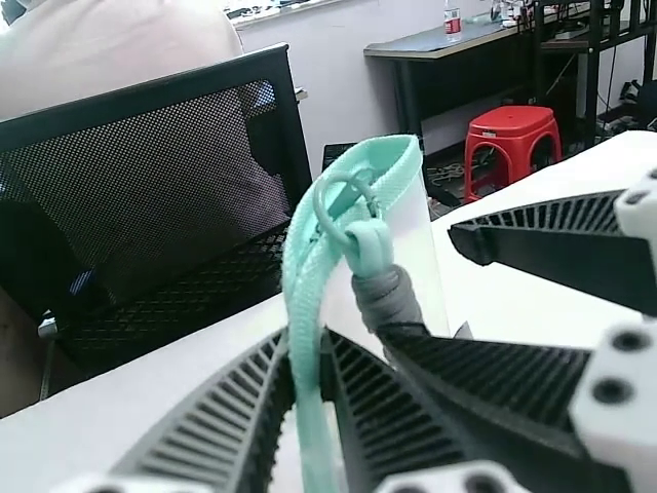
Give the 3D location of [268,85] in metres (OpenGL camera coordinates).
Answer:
(-0.088, 0.229, -0.669)

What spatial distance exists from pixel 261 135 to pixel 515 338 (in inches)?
20.01

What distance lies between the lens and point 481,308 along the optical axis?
1.194 feet

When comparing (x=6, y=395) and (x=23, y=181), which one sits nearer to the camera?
(x=23, y=181)

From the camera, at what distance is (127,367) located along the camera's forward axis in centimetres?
43.0

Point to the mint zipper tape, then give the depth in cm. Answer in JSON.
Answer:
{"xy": [299, 309], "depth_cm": 11.6}

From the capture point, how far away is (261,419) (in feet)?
0.297

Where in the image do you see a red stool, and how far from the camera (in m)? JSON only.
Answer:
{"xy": [508, 139], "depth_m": 1.797}

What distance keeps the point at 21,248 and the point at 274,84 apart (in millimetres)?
429

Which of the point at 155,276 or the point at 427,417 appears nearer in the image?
the point at 427,417

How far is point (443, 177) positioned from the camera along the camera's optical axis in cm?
221.3

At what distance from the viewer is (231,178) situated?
723mm

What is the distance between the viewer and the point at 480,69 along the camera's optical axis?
2.430 metres

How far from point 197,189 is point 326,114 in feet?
6.097

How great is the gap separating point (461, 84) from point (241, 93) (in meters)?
2.045

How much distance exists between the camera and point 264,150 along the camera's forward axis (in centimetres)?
72.9

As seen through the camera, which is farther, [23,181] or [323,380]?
[23,181]

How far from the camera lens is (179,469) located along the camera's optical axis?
0.250ft

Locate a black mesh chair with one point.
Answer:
[154,205]

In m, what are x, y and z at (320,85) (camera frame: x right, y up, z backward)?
(-0.044, 0.816, -2.388)
